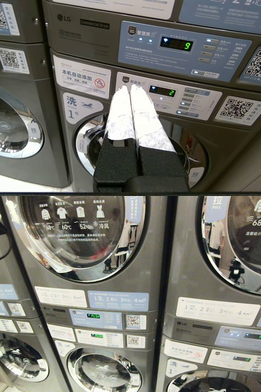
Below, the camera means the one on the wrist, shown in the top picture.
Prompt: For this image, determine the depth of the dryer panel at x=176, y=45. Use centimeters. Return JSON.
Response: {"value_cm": 41.8}

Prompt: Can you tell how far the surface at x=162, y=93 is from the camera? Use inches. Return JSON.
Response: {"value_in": 19.8}

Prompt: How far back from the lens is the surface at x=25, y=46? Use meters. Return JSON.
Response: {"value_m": 0.523}

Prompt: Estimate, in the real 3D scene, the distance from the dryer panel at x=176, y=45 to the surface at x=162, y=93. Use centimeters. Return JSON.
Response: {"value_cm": 13.9}

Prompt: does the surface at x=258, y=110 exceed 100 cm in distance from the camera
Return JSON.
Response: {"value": false}

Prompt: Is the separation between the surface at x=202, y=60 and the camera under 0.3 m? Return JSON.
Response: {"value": false}

